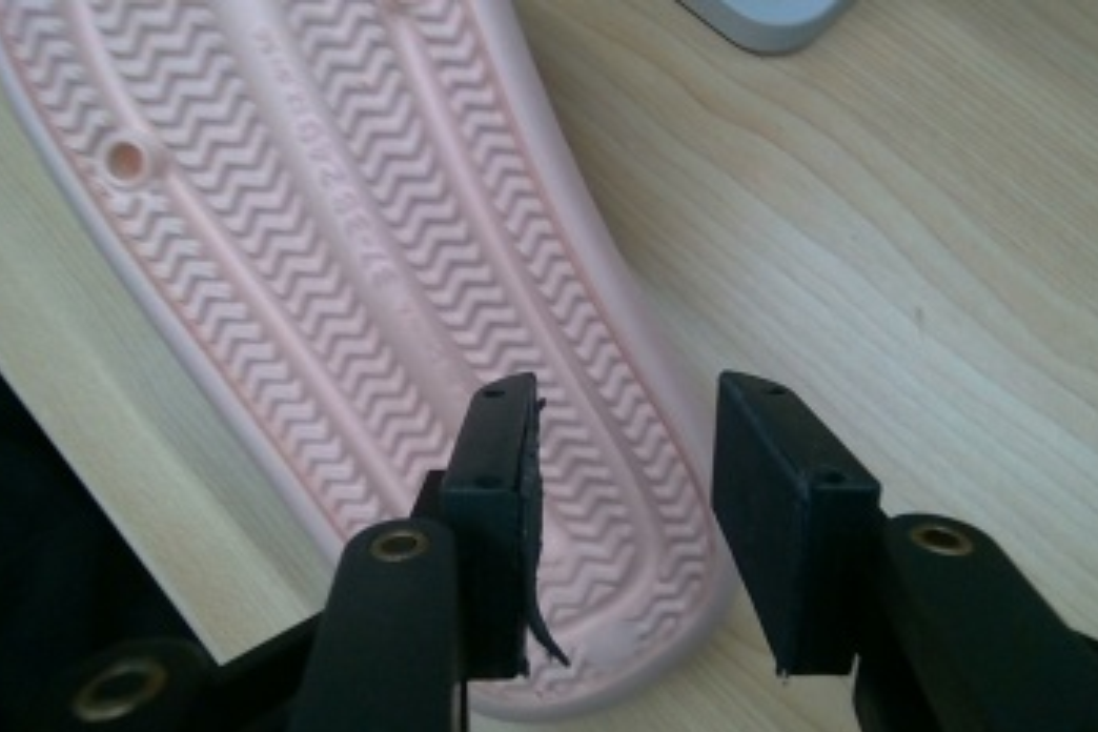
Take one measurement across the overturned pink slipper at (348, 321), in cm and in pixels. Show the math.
Physical span ≈ 9.4 cm
Endpoints: (207, 392), (590, 200)
Apparent span = √((590 − 207)² + (392 − 200)²) = 428 px
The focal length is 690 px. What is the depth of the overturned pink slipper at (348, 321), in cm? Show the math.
Distance from the camera = focal length × physical span / apparent span = 690 × 9.4 / 428 = 15.2 cm
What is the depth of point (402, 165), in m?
0.146
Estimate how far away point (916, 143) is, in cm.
22.6
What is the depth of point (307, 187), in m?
0.146
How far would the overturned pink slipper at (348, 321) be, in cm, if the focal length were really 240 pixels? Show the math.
Distance from the camera = focal length × physical span / apparent span = 240 × 9.4 / 428 = 5.3 cm
